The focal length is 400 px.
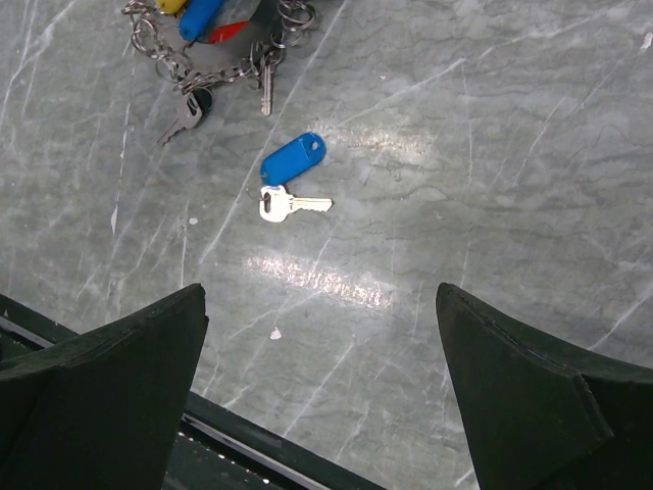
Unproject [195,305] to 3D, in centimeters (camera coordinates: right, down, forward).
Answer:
(-4.7, 2.1, 13.6)

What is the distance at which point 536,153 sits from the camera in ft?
0.687

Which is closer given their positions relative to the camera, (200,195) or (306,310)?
(306,310)

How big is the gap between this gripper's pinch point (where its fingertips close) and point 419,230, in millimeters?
107

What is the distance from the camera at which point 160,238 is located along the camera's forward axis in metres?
0.320

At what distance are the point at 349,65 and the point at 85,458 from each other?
23.5 cm

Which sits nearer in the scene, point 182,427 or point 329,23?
point 329,23

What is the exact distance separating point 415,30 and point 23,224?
1.321 feet

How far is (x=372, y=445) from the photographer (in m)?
0.257

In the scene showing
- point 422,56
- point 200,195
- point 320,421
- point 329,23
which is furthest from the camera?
point 200,195

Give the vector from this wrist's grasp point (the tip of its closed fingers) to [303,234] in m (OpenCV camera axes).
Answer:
(-0.015, -0.024, 0.118)

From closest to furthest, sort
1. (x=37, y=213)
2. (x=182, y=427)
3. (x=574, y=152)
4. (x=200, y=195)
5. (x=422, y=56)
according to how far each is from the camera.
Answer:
(x=574, y=152), (x=422, y=56), (x=200, y=195), (x=182, y=427), (x=37, y=213)

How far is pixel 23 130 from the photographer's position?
1.252 ft

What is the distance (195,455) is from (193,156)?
0.235 m

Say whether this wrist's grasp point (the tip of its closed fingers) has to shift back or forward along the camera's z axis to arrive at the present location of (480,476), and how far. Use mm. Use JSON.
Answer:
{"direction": "back", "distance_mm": 42}

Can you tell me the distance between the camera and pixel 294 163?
0.260m

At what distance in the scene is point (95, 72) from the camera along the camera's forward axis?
33.7 cm

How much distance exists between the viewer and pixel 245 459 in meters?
0.302

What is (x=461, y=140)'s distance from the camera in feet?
0.735

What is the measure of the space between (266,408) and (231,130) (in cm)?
20.2

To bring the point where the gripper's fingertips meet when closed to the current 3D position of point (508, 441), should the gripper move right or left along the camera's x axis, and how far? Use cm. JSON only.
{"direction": "right", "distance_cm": 4.4}

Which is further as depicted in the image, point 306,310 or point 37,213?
point 37,213

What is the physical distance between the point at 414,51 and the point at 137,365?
216mm

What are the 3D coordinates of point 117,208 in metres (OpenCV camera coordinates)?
(-0.183, -0.029, 0.337)

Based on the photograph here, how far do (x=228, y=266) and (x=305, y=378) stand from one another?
9.7 cm

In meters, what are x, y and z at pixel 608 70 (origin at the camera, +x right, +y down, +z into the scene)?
(0.135, -0.084, 0.195)

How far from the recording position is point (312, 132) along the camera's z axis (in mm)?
260
